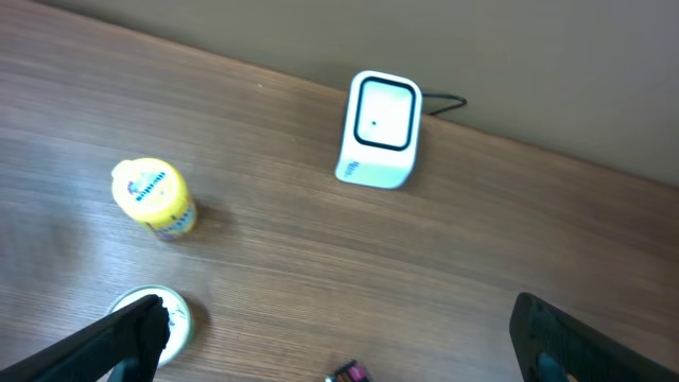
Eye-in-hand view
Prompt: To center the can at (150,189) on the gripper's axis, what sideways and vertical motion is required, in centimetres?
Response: left 16.5 cm and down 5.7 cm

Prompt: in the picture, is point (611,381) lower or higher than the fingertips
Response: lower

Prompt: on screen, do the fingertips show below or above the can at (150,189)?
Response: below

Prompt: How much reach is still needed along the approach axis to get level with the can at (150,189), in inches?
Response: approximately 7.8 in

